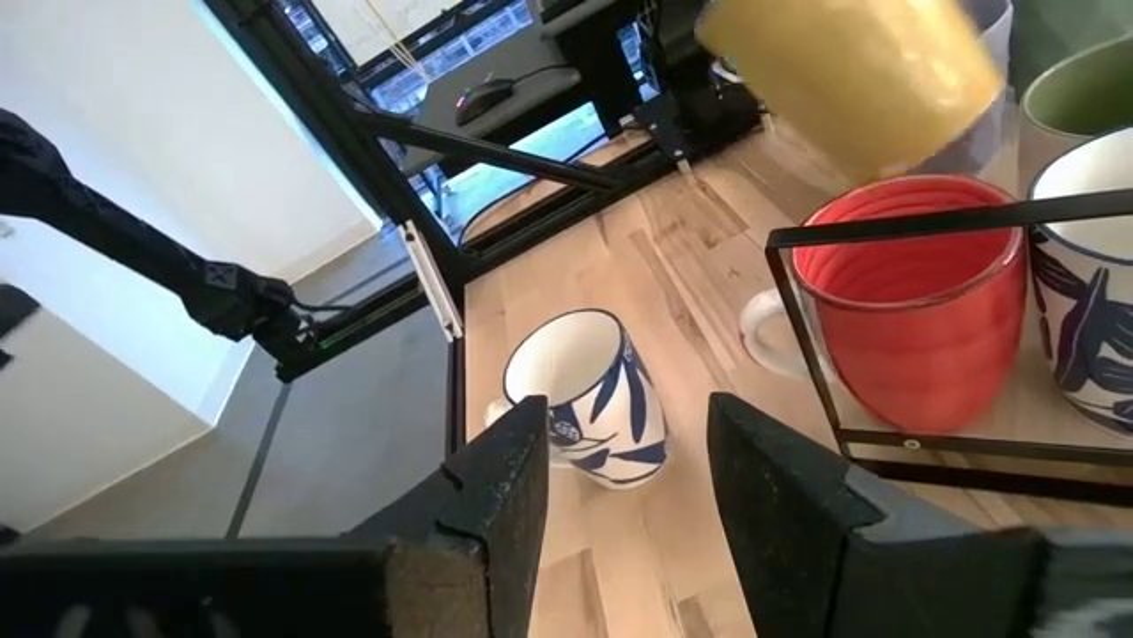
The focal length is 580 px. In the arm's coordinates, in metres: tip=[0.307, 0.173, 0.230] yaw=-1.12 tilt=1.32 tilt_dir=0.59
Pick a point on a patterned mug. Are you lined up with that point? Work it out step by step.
Patterned mug: at (1080, 248)
Spot straight below the gripper: below the image
Offset right in the image: about 0.132 m
Offset up in the image: about 0.091 m
Image right, in the arm's axes = (cos(yaw), sin(yaw)) = (cos(-1.12), sin(-1.12)) = (0.436, -0.900)
Image up, in the arm's axes = (-sin(yaw), cos(yaw)) = (0.900, 0.436)
Move = offset right * image right + offset up * image up = 0.132 * (0.436, -0.900) + 0.091 * (0.900, 0.436) = (0.139, -0.079) m
New position = tip + move = (0.307, 0.173) + (0.139, -0.079) = (0.446, 0.094) m
Distance to move = sqrt(0.139^2 + (-0.079)^2) = 0.160 m
Lined up (within 0.02 m)? 0.160 >= 0.02, so no
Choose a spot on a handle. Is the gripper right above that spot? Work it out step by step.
Handle: at (765, 307)
Spot straight below the gripper: below the image
Offset right in the image: about 0.031 m
Offset up in the image: about 0.140 m
Image right, in the arm's axes = (cos(yaw), sin(yaw)) = (cos(-1.12), sin(-1.12)) = (0.436, -0.900)
Image up, in the arm's axes = (-sin(yaw), cos(yaw)) = (0.900, 0.436)
Move = offset right * image right + offset up * image up = 0.031 * (0.436, -0.900) + 0.140 * (0.900, 0.436) = (0.140, 0.033) m
New position = tip + move = (0.307, 0.173) + (0.140, 0.033) = (0.447, 0.206) m
Distance to move = sqrt(0.140^2 + 0.033^2) = 0.144 m
Lined up (within 0.02 m)? 0.144 >= 0.02, so no
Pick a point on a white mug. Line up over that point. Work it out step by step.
White mug: at (576, 364)
Spot straight below the gripper: below the image
Offset right in the image: about -0.094 m
Offset up in the image: about 0.213 m
Image right, in the arm's axes = (cos(yaw), sin(yaw)) = (cos(-1.12), sin(-1.12)) = (0.436, -0.900)
Image up, in the arm's axes = (-sin(yaw), cos(yaw)) = (0.900, 0.436)
Move = offset right * image right + offset up * image up = -0.094 * (0.436, -0.900) + 0.213 * (0.900, 0.436) = (0.151, 0.177) m
New position = tip + move = (0.307, 0.173) + (0.151, 0.177) = (0.458, 0.350) m
Distance to move = sqrt(0.151^2 + 0.177^2) = 0.233 m
Lined up before moving (within 0.02 m)? 0.233 >= 0.02, so no
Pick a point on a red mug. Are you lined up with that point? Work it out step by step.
Red mug: at (914, 302)
Spot straight below the gripper: below the image
Offset right in the image: about 0.081 m
Offset up in the image: about 0.099 m
Image right, in the arm's axes = (cos(yaw), sin(yaw)) = (cos(-1.12), sin(-1.12)) = (0.436, -0.900)
Image up, in the arm's axes = (-sin(yaw), cos(yaw)) = (0.900, 0.436)
Move = offset right * image right + offset up * image up = 0.081 * (0.436, -0.900) + 0.099 * (0.900, 0.436) = (0.124, -0.030) m
New position = tip + move = (0.307, 0.173) + (0.124, -0.030) = (0.431, 0.143) m
Distance to move = sqrt(0.124^2 + (-0.030)^2) = 0.128 m
Lined up (within 0.02 m)? 0.128 >= 0.02, so no
